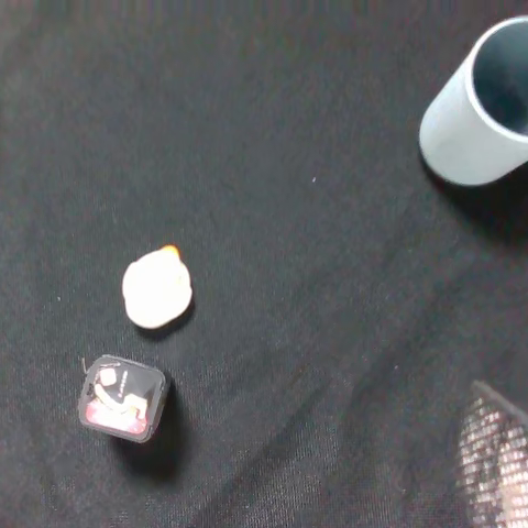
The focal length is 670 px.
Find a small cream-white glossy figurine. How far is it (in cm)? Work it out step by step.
Position in the image: (156, 290)
Endpoints: (126, 304), (189, 273)
Apparent size = √((189 − 126)² + (304 − 273)²) = 70 px
Physical size ≈ 4.7 cm
Depth = focal length × physical size / apparent size = 670 × 4.7 / 70 = 45.0 cm
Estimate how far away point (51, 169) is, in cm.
47.6
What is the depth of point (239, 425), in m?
0.444
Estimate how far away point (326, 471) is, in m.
0.437
